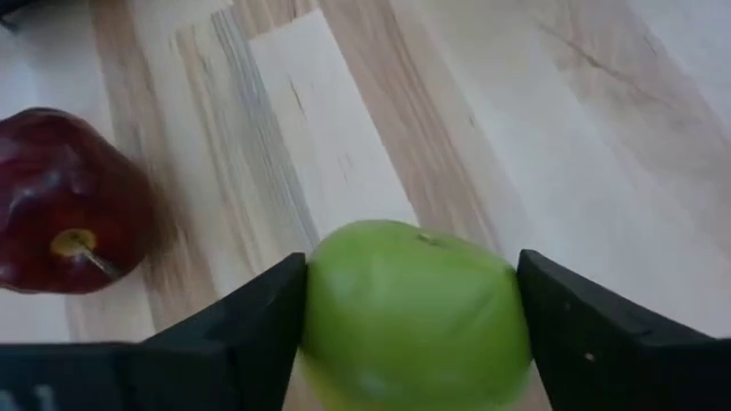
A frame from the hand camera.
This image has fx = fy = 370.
Q: Please determine whether the green apple seen at (414, 314) is closer to the camera than the dark red apple seen at (63, 200). Answer yes or no.
A: Yes.
Q: Please determine whether point (137, 320) is closer to the camera than point (493, 300). Answer yes or no.
A: No.
Q: Please determine whether point (690, 168) is closer to the camera than point (593, 379). Answer yes or no.
A: No.
Q: Please determine whether point (539, 40) is closer to the camera than point (475, 259). Answer yes or no.
A: No.
Q: Distance of point (106, 312) from the lens?
A: 147 millimeters.
Q: I'd like to know the distance between point (690, 168) and the green apple seen at (414, 314).
A: 121 millimeters.
